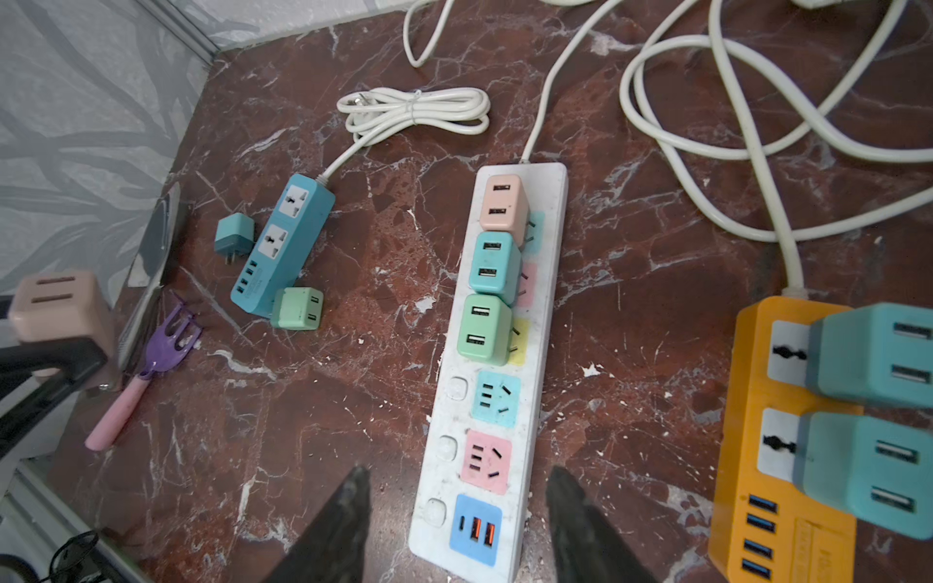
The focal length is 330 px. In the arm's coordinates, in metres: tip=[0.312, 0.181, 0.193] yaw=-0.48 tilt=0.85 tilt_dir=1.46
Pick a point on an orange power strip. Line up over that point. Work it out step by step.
Orange power strip: at (779, 537)
Spot straight below the gripper: (535, 436)
Offset right in the picture ≈ 0.126 m
Offset up in the picture ≈ -0.044 m
Picture right, in the arm's axes = (cos(yaw), sin(yaw)) = (cos(-0.48), sin(-0.48)) = (0.887, -0.462)
Picture up, in the arm's axes = (-sin(yaw), cos(yaw)) = (0.462, 0.887)
Move = offset right × picture right + offset up × picture up = 0.126 × (0.887, -0.462) + (-0.044) × (0.462, 0.887) = (0.091, -0.097) m
Target = tip + move = (0.312, 0.181) + (0.091, -0.097) = (0.403, 0.084) m
Length of the move = √(0.091² + (-0.097)²) = 0.133 m
Lined up before the move (within 0.02 m)? 0.133 ≥ 0.02, so no
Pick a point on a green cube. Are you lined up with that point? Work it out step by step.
Green cube: at (299, 302)
Spot straight below the gripper: (535, 436)
Offset right in the picture ≈ -0.235 m
Offset up in the picture ≈ 0.119 m
Picture right, in the arm's axes = (cos(yaw), sin(yaw)) = (cos(-0.48), sin(-0.48)) = (0.887, -0.462)
Picture up, in the arm's axes = (-sin(yaw), cos(yaw)) = (0.462, 0.887)
Move = offset right × picture right + offset up × picture up = -0.235 × (0.887, -0.462) + 0.119 × (0.462, 0.887) = (-0.153, 0.214) m
Target = tip + move = (0.312, 0.181) + (-0.153, 0.214) = (0.159, 0.395) m
Length of the move = √((-0.153)² + 0.214²) = 0.263 m
Lined up (within 0.02 m)? 0.263 ≥ 0.02, so no
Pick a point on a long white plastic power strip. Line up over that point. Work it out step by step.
Long white plastic power strip: at (442, 484)
Spot straight below the gripper: (535, 436)
Offset right in the picture ≈ -0.070 m
Offset up in the picture ≈ -0.032 m
Picture right, in the arm's axes = (cos(yaw), sin(yaw)) = (cos(-0.48), sin(-0.48)) = (0.887, -0.462)
Picture up, in the arm's axes = (-sin(yaw), cos(yaw)) = (0.462, 0.887)
Move = offset right × picture right + offset up × picture up = -0.070 × (0.887, -0.462) + (-0.032) × (0.462, 0.887) = (-0.077, 0.004) m
Target = tip + move = (0.312, 0.181) + (-0.077, 0.004) = (0.235, 0.185) m
Length of the move = √((-0.077)² + 0.004²) = 0.077 m
Lined up before the move (within 0.02 m)? 0.077 ≥ 0.02, so no
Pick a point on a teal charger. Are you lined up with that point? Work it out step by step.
Teal charger: at (840, 446)
Spot straight below the gripper: (535, 436)
Offset right in the picture ≈ 0.144 m
Offset up in the picture ≈ 0.003 m
Picture right, in the arm's axes = (cos(yaw), sin(yaw)) = (cos(-0.48), sin(-0.48)) = (0.887, -0.462)
Picture up, in the arm's axes = (-sin(yaw), cos(yaw)) = (0.462, 0.887)
Move = offset right × picture right + offset up × picture up = 0.144 × (0.887, -0.462) + 0.003 × (0.462, 0.887) = (0.129, -0.064) m
Target = tip + move = (0.312, 0.181) + (0.129, -0.064) = (0.441, 0.117) m
Length of the move = √(0.129² + (-0.064)²) = 0.144 m
Lined up (within 0.02 m)? 0.144 ≥ 0.02, so no
